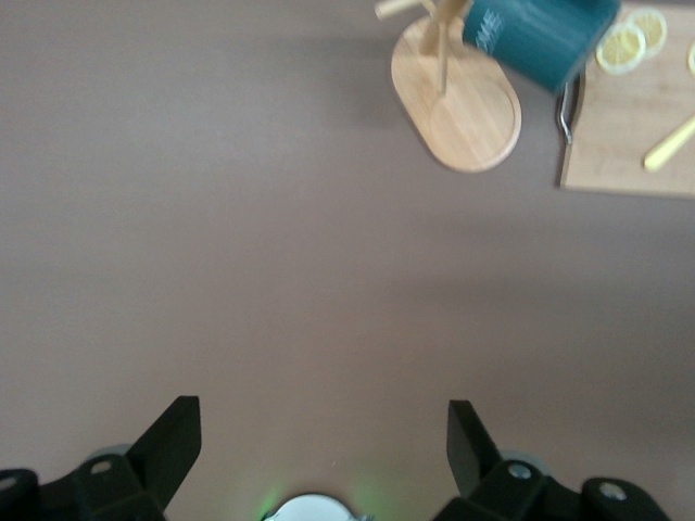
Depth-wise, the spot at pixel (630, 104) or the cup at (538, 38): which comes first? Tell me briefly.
Going with the cup at (538, 38).

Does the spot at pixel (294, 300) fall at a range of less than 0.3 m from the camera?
No

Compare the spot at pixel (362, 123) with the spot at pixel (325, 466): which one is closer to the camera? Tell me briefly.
Closer: the spot at pixel (362, 123)

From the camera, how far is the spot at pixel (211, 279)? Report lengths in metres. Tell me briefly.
About 0.651 m.

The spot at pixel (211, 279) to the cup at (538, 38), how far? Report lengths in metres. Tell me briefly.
Around 0.526 m.

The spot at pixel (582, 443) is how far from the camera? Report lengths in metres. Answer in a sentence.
It's roughly 0.707 m from the lens.

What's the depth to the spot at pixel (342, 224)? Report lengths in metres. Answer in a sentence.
That's 0.630 m.

